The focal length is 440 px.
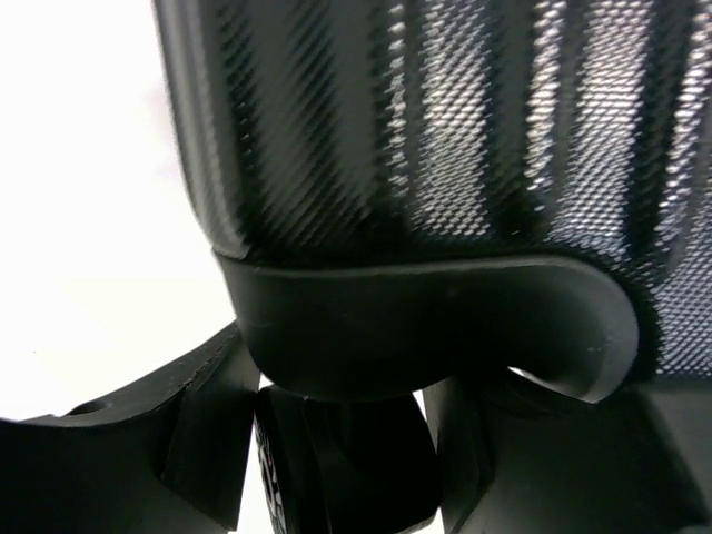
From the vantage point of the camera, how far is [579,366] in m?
0.093

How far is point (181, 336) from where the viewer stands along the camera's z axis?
290 millimetres

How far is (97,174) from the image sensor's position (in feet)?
0.850

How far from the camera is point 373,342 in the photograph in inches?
3.59

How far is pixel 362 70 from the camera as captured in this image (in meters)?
0.072

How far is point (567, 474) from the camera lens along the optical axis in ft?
0.165

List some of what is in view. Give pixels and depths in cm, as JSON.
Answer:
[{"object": "corner wheel", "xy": [335, 473], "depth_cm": 10.8}]

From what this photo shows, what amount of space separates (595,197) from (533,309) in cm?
2.5

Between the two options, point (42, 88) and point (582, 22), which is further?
point (42, 88)

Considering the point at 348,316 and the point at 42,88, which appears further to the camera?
the point at 42,88

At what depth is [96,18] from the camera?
0.238 m

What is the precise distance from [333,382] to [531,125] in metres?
0.064

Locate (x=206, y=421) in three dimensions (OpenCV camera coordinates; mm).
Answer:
(-33, 32, 92)

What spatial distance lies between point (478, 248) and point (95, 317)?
0.928 ft

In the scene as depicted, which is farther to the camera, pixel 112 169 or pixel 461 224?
pixel 112 169

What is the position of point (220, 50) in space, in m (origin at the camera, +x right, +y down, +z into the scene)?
(-0.024, -0.037, 0.073)

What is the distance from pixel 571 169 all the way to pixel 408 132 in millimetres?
30

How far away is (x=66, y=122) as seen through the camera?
0.251 metres
